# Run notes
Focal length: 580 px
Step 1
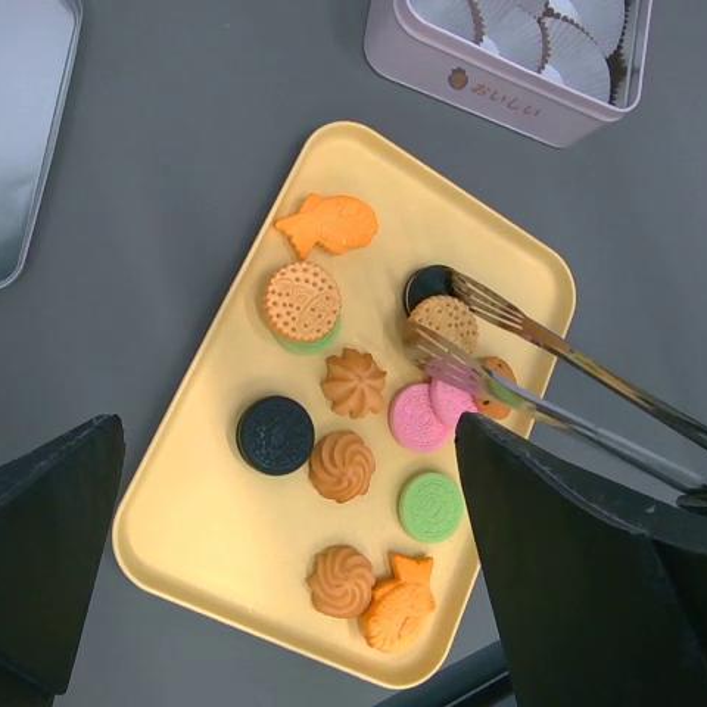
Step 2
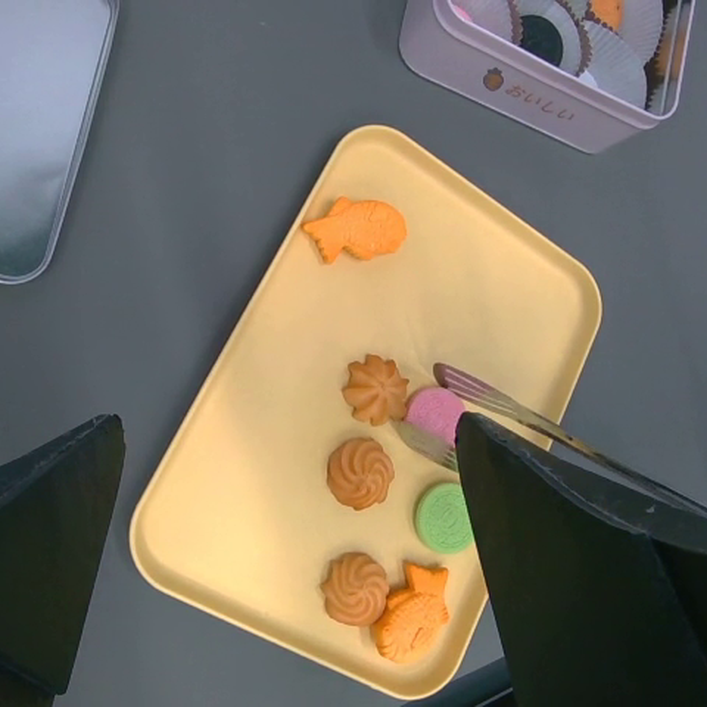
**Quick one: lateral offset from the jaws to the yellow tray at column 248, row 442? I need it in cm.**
2.3 to the left

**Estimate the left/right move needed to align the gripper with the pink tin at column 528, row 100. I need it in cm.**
15.8 to the right

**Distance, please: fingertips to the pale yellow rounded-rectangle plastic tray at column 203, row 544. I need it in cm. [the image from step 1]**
20.0

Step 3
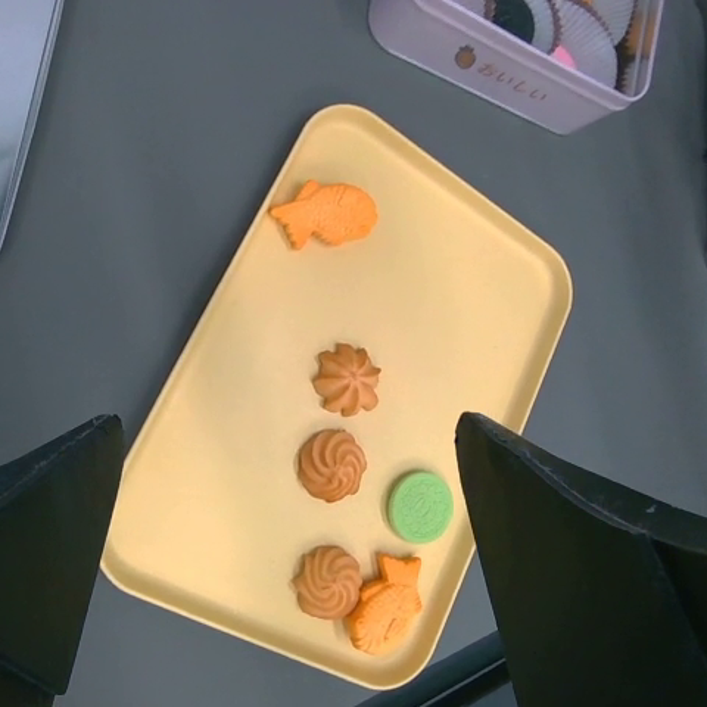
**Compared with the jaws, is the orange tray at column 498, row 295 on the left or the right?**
right

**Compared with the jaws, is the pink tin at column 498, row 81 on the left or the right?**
right

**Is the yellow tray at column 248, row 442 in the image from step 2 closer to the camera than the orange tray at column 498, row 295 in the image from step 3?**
Yes.

